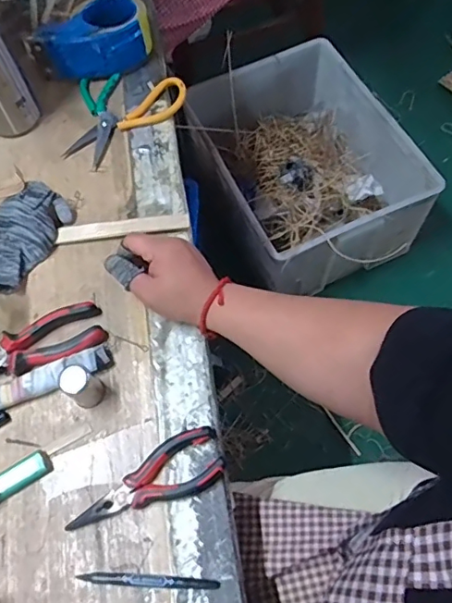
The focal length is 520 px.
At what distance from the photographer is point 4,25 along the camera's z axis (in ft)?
2.420

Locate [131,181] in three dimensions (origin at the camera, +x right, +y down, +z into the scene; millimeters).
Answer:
(-119, -152, 655)

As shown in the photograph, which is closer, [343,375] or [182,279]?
[343,375]

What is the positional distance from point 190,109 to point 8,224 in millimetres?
710

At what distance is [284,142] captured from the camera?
1.217 meters

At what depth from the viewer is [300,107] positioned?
1319 mm

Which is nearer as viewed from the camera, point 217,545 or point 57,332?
point 217,545

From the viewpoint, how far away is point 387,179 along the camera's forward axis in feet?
4.064

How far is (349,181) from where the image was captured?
3.914 ft

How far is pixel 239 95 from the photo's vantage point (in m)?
1.261

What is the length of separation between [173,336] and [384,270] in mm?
923

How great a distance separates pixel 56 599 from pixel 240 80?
1124 millimetres

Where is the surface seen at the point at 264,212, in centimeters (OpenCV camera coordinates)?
(8.6, -19.7, 114.4)

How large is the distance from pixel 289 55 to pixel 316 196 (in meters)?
0.360

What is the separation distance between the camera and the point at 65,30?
69.1cm

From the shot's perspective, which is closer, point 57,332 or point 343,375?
point 343,375

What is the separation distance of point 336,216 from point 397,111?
48.5 cm

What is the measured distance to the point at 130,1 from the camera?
2.298 ft

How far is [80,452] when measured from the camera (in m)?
0.522

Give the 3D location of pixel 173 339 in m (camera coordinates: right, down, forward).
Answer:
(-0.058, 0.042, 0.567)

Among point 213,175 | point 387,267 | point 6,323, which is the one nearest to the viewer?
point 6,323

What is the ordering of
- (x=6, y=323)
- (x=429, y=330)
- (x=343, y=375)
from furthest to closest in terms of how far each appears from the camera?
(x=6, y=323) > (x=343, y=375) > (x=429, y=330)

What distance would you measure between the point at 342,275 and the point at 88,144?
0.757 m
